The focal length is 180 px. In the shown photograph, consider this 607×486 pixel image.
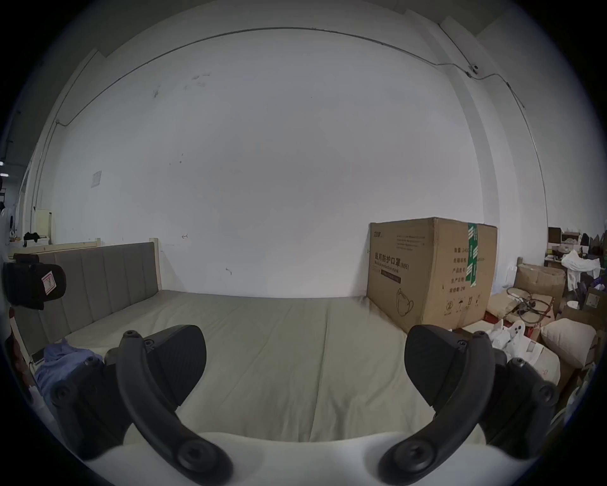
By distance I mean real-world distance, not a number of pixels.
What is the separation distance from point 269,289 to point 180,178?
3.274 ft

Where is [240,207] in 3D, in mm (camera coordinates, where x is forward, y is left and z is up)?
(1069, 397, 226)

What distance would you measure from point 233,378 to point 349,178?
1.181 m

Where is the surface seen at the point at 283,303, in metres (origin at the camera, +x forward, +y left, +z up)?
(1.012, 0.118, -0.351)

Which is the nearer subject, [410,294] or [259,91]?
[410,294]

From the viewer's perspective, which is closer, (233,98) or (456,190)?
(233,98)

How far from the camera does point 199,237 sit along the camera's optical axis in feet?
3.481

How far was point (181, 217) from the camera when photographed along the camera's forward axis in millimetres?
1044

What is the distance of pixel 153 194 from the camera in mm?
1014

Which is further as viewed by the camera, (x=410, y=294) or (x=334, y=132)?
(x=334, y=132)

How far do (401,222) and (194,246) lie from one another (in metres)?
1.236

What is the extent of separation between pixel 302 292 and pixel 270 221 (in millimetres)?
487

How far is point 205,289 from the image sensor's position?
3.546 feet

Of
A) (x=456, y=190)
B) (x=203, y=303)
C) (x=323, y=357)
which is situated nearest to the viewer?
(x=323, y=357)

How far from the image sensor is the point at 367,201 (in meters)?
1.113

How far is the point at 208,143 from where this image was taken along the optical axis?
102.5cm

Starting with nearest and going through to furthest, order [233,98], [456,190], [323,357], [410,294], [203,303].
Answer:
[323,357], [410,294], [203,303], [233,98], [456,190]

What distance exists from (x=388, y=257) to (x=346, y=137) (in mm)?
838

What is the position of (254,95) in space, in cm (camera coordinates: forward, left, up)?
(102.3, 36.7, 111.2)

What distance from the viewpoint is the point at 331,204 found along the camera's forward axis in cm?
110.5

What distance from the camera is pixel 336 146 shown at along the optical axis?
108.1 cm

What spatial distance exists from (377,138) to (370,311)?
1148 mm

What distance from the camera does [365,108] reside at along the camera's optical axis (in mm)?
1060
